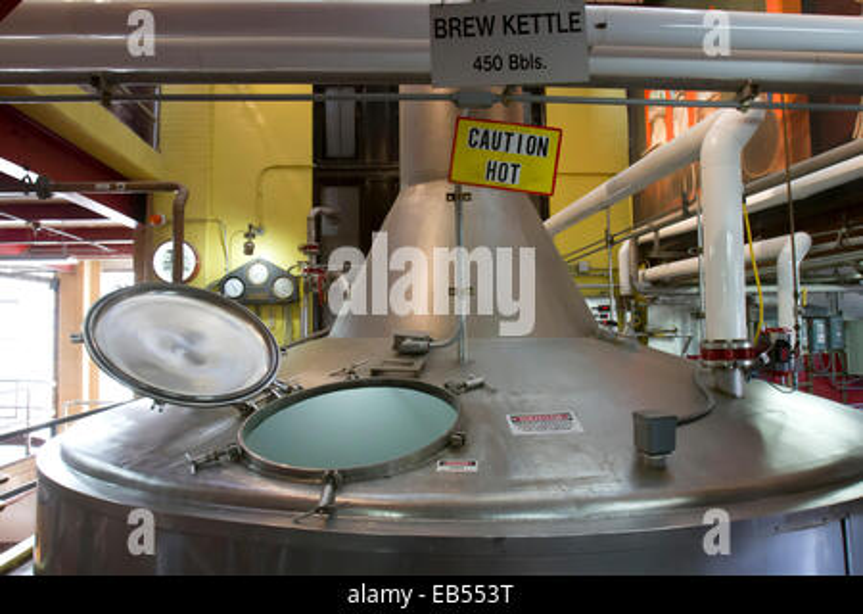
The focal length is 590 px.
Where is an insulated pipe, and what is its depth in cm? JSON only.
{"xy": [725, 223], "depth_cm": 263.3}
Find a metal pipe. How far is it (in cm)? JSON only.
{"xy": [635, 175], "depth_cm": 386.6}
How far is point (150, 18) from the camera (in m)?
2.18
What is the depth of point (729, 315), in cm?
264.1
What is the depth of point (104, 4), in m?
2.21
